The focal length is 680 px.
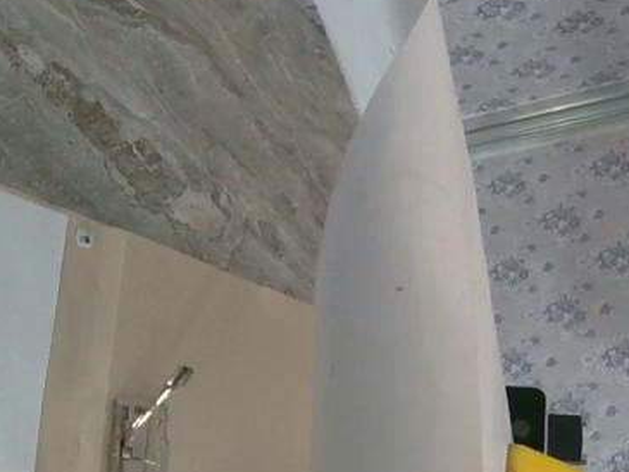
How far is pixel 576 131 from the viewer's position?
0.817 meters

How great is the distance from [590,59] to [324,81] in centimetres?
30.4

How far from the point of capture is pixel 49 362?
1.270 ft

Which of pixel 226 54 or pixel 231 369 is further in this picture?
pixel 226 54

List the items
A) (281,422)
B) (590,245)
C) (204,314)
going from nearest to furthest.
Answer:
(204,314), (281,422), (590,245)

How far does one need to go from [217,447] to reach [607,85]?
1.998 ft

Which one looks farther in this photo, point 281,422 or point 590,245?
point 590,245

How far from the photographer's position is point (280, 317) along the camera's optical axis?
571mm

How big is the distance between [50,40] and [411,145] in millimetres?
397

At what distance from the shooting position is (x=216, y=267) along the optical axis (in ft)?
1.688

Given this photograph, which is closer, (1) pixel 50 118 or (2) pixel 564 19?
(1) pixel 50 118

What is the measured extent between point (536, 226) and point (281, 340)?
40.0 centimetres

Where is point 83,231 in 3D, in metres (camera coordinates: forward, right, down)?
(0.423, -0.137, -0.001)

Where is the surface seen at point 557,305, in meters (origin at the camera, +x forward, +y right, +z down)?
(0.766, 0.285, 0.081)

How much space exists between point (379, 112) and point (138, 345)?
0.383m

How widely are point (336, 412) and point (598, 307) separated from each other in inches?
29.19

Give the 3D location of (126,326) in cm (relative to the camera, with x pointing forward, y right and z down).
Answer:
(43.6, -11.7, 5.8)

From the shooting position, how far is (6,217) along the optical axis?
0.383 metres

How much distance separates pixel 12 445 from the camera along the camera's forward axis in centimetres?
36.1

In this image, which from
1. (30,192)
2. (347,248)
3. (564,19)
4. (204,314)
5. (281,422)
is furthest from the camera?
(564,19)

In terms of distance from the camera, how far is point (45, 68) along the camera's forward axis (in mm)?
424

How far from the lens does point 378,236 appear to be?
0.079 m

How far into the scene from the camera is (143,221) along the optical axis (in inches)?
18.36
